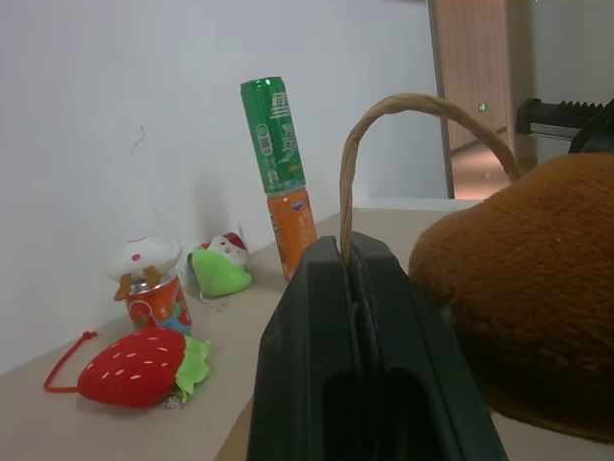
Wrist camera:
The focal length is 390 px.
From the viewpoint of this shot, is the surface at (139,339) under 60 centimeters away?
yes

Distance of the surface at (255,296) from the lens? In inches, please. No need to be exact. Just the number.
22

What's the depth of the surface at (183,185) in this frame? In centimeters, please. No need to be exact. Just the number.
64

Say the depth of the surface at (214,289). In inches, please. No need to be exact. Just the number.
22

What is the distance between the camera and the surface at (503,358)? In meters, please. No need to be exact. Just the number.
0.07

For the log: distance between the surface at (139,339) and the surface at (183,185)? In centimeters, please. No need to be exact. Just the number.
31

